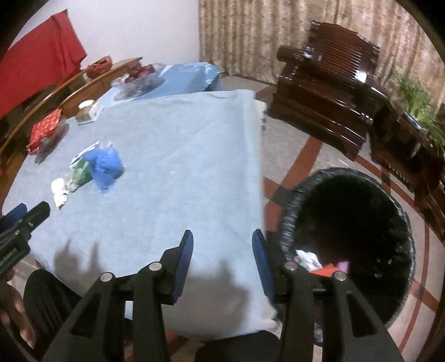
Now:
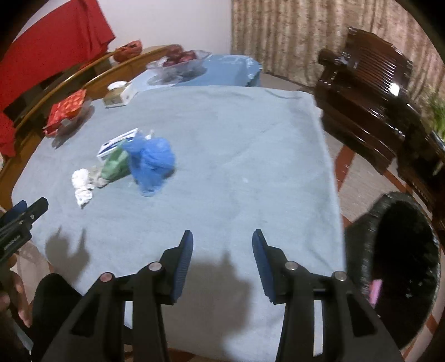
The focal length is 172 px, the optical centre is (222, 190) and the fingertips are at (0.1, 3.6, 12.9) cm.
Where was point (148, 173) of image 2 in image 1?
[102, 175]
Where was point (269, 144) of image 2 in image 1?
[199, 141]
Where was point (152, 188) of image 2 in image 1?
[106, 186]
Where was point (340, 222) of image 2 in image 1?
[260, 200]
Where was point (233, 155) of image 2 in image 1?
[168, 153]
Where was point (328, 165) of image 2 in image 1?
[249, 151]
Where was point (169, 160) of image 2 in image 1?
[115, 163]
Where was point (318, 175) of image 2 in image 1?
[238, 160]
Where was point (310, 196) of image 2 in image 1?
[228, 179]
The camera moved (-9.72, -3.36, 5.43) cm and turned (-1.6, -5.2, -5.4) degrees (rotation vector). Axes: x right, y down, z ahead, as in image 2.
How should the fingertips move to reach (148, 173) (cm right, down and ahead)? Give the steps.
In image 1: (102, 175)
Lens distortion: too large to triangulate
Depth by eye ≈ 24.6 cm
Right of the camera ≈ -11.4 cm
Down from the camera ≈ -2.6 cm
Offset = (right, down, depth) - fingertips = (-11.4, -2.6, 24.6) - (0.1, 3.6, 12.9) = (-11.5, -6.2, 11.7) cm
Between the fingers? no
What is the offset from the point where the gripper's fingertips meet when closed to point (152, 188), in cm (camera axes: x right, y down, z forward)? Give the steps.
In image 1: (106, 186)
Lens distortion: too large to triangulate
Depth by eye ≈ 26.5 cm
Right of the camera ≈ -11.6 cm
Down from the camera ≈ -0.3 cm
Offset = (right, down, depth) - fingertips = (-11.6, -0.3, 26.5) - (0.1, 3.6, 12.9) = (-11.7, -3.9, 13.6) cm
Between the fingers? no
